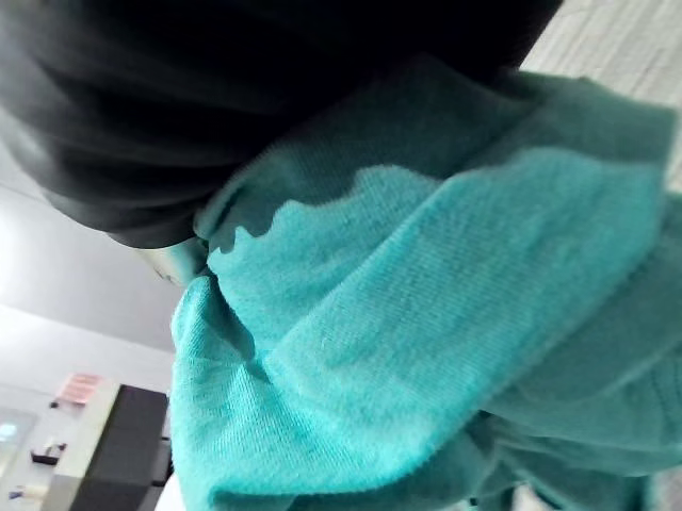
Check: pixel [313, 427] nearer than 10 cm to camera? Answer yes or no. Yes
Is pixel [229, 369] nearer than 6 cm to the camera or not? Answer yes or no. No
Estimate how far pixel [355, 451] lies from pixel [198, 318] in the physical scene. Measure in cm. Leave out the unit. 4.9
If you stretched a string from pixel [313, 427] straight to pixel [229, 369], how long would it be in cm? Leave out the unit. 2.6
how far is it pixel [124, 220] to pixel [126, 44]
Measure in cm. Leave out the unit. 3.9
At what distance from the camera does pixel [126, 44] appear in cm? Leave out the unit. 4.0
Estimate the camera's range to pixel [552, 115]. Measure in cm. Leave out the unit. 5.6
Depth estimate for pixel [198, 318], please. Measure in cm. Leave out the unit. 8.2
